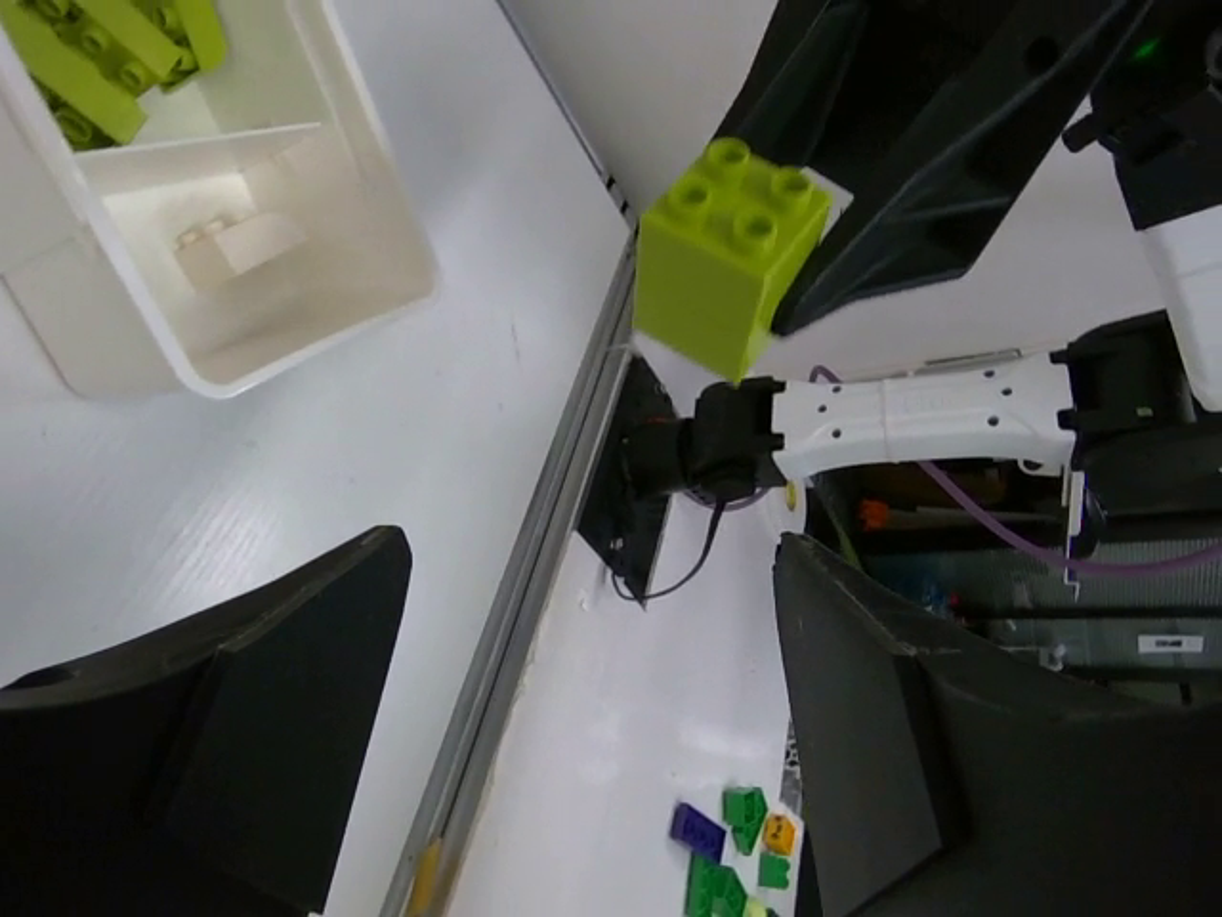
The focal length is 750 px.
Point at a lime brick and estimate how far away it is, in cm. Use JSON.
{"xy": [732, 234], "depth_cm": 16.1}
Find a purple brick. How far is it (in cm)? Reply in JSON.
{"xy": [694, 830], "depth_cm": 67.7}
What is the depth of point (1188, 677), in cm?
406.0
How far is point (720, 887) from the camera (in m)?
0.702
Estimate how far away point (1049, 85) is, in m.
0.179
